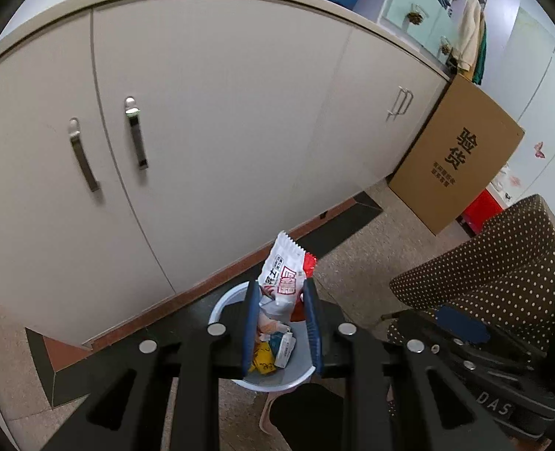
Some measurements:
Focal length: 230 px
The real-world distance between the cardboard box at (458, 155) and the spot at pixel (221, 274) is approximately 1199 mm.
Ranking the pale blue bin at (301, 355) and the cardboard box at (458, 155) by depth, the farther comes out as the cardboard box.
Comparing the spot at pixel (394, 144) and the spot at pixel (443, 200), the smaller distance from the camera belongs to the spot at pixel (394, 144).
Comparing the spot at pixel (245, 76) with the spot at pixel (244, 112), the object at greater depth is the spot at pixel (244, 112).
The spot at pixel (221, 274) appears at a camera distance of 715 mm.
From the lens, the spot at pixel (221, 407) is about 495 mm away.
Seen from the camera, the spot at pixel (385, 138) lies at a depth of 742 mm.
